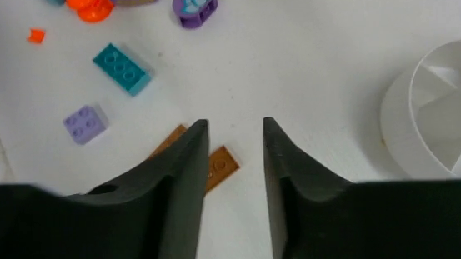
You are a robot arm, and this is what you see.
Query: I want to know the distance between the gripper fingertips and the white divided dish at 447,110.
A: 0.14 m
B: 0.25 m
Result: B
